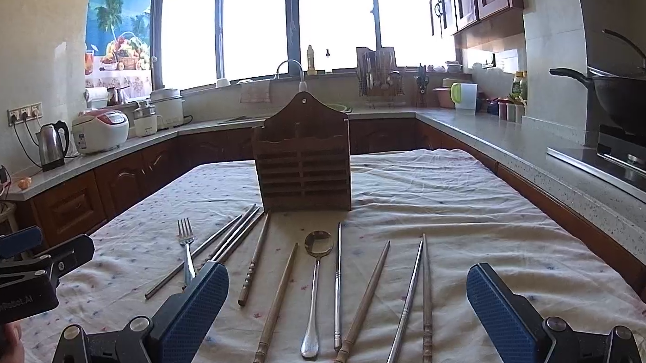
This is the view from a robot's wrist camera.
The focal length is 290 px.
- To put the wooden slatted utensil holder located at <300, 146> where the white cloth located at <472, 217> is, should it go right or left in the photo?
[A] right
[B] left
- A
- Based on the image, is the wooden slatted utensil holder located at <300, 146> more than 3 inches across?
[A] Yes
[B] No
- A
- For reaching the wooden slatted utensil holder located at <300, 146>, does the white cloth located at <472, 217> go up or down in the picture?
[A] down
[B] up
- B
